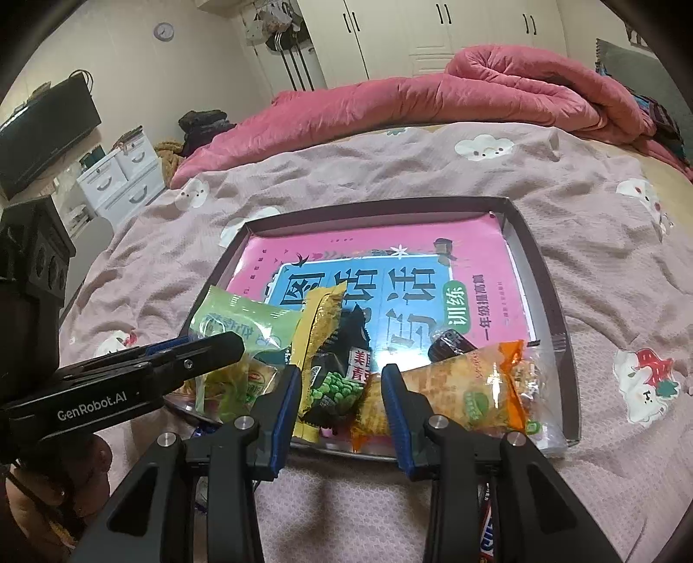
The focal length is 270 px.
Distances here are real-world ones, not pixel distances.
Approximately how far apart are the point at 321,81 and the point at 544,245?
10.602 ft

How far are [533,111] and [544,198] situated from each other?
45.5 cm

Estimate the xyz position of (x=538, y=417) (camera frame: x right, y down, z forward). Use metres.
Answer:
(0.095, 0.056, 0.095)

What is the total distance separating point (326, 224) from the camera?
0.285 m

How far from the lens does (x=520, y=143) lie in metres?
0.280

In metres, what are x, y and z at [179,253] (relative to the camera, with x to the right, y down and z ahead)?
(-0.253, -0.075, 0.350)

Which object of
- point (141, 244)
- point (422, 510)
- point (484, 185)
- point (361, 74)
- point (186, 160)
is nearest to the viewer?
point (422, 510)

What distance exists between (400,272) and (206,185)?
1.544 ft

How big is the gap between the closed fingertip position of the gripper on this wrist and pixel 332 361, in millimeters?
15

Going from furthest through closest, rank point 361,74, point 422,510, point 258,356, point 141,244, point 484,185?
point 361,74 → point 141,244 → point 484,185 → point 258,356 → point 422,510

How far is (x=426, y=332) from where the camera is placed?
183mm

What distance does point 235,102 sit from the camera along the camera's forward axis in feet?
6.742

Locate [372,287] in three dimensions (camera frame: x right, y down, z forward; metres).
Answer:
(0.024, -0.013, 0.222)

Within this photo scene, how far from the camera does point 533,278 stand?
0.563 feet

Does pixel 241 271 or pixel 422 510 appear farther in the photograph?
pixel 241 271

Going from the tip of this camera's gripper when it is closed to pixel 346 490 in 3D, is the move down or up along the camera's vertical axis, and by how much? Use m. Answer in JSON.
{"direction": "down", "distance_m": 0.077}

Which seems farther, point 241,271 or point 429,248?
point 241,271

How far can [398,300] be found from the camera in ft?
0.678

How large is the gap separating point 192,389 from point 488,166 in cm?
38.9

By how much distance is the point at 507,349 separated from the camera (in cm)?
11.2

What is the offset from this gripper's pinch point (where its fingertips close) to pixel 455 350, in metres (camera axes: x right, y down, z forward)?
(0.063, -0.009, 0.012)

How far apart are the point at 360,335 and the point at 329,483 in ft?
0.314

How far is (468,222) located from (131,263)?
53.7cm

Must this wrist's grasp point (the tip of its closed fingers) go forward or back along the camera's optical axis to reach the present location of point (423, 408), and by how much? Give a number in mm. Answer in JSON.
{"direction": "back", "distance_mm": 44}

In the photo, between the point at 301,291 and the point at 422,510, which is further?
the point at 301,291

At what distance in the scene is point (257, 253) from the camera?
0.962 feet

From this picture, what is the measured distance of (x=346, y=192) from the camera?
1.055ft
